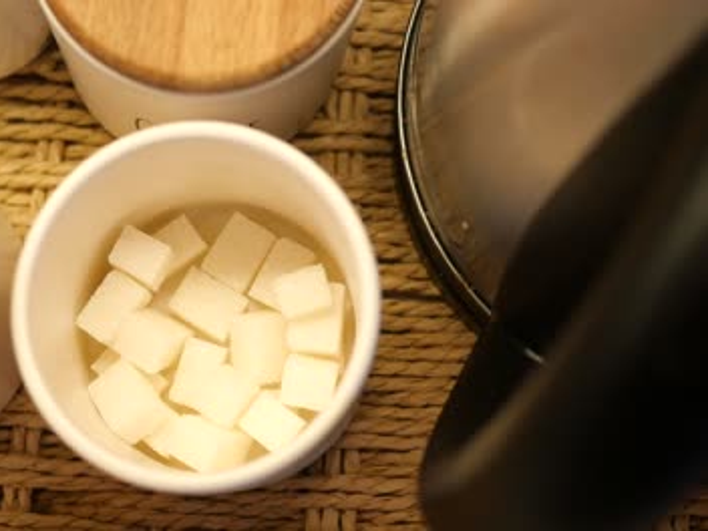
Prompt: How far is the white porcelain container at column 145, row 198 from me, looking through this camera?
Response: About 539mm

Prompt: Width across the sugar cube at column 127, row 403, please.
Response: About 17mm

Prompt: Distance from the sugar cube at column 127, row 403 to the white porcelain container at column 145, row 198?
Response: About 62mm

